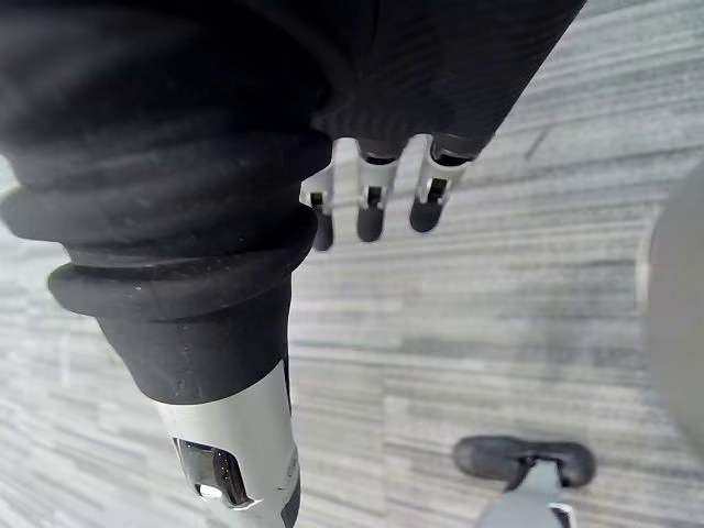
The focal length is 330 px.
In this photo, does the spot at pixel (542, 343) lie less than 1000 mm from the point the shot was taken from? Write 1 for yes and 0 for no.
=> 1
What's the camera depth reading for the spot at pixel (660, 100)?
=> 416 mm
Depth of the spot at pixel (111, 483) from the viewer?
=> 1116 mm
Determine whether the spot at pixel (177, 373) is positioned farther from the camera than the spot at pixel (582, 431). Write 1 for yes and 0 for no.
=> 0
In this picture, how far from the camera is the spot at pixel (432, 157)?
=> 137 mm
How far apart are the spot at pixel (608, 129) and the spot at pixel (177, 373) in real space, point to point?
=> 588 mm
